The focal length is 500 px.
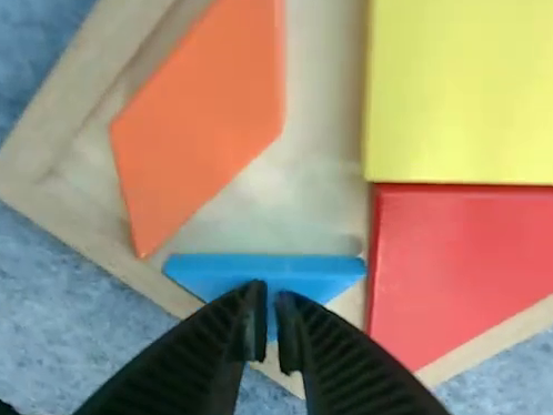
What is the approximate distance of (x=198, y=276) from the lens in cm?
12.9

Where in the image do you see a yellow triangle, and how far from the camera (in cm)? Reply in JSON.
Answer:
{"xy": [473, 56], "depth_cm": 9.4}

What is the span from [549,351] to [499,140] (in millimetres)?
74

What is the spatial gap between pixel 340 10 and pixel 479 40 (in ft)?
0.09

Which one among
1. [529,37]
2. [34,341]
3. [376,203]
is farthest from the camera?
[34,341]

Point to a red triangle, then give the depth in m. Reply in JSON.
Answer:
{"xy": [473, 257], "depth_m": 0.123}

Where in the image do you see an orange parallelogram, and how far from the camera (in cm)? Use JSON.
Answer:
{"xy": [203, 118], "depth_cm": 10.7}

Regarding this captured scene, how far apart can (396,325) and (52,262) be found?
9.4 centimetres

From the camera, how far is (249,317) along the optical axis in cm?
11.0

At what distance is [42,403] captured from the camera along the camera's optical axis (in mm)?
172

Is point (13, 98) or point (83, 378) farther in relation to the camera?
point (83, 378)

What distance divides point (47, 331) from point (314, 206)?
0.09 meters

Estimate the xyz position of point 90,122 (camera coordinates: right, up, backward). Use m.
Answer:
(-0.040, 0.019, -0.110)

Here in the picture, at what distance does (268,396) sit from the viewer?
0.537 feet

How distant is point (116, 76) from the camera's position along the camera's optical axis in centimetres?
10.2

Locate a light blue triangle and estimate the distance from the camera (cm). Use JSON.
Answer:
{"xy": [262, 271], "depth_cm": 12.7}

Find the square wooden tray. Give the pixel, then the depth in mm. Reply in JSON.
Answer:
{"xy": [51, 174], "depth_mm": 118}

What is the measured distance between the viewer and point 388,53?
0.10 m

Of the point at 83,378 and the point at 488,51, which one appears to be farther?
the point at 83,378

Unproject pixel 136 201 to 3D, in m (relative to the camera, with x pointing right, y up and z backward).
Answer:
(-0.033, 0.001, -0.120)

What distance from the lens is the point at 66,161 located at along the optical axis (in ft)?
0.38

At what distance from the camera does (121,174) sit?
116 millimetres
